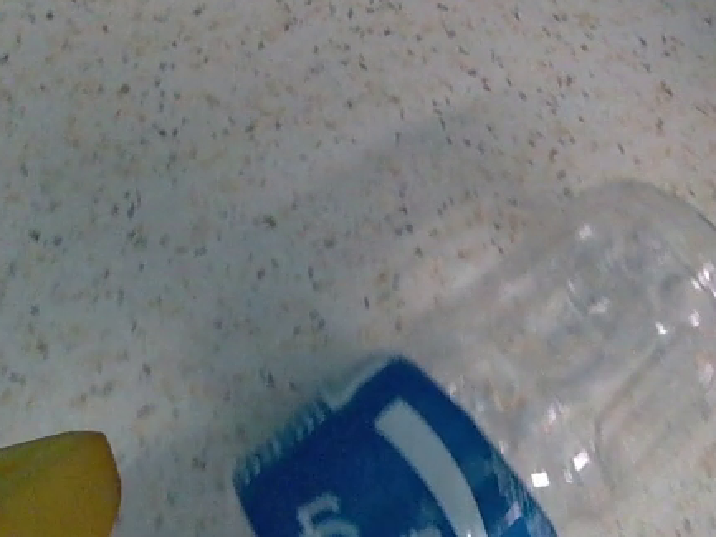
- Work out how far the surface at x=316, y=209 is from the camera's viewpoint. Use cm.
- ~19.7 cm.
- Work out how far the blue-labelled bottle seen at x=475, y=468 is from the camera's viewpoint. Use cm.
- ~12.5 cm.
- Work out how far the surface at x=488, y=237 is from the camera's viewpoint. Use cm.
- ~19.8 cm.
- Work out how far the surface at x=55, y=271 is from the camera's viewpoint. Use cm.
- ~18.9 cm.
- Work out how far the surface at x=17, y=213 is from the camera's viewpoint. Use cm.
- ~19.2 cm.
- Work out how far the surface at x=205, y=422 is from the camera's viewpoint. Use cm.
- ~18.2 cm.
